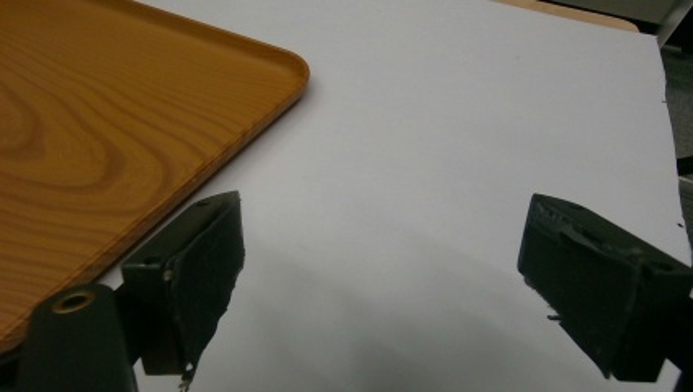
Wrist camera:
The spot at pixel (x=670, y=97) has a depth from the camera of 138.8 cm.
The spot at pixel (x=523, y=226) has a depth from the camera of 17.8 cm.
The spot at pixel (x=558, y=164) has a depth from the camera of 20.8 cm.
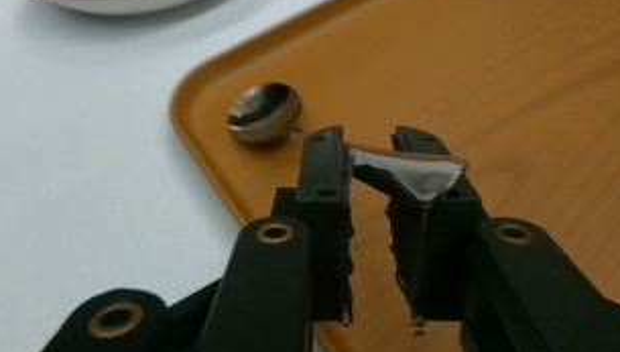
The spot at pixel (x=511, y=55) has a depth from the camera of 22.3 cm.
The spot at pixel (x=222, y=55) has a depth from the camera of 23.3 cm.
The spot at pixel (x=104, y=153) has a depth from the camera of 22.3 cm.
